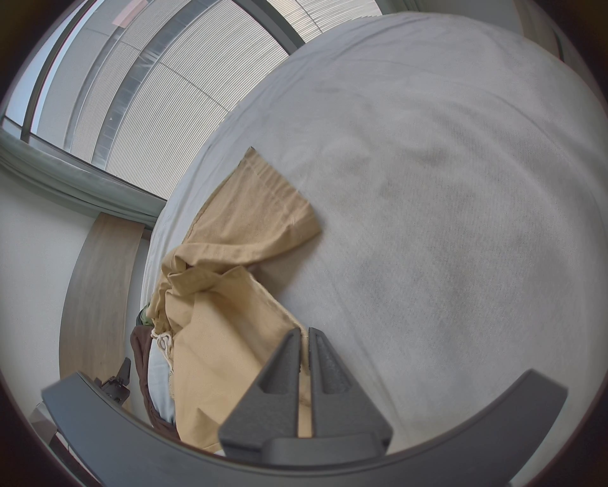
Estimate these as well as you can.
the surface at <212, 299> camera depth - 14 cm
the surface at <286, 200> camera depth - 15 cm
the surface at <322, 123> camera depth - 17 cm
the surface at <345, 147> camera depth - 14 cm
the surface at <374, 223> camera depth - 11 cm
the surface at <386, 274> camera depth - 9 cm
